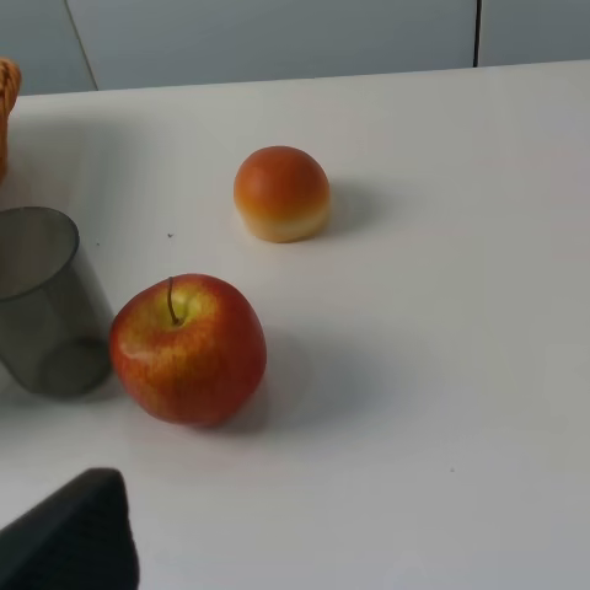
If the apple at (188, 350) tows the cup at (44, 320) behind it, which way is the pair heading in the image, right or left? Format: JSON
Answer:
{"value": "right"}
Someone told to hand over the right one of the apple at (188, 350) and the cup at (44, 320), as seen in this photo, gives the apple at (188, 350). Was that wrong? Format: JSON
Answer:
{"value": "no"}
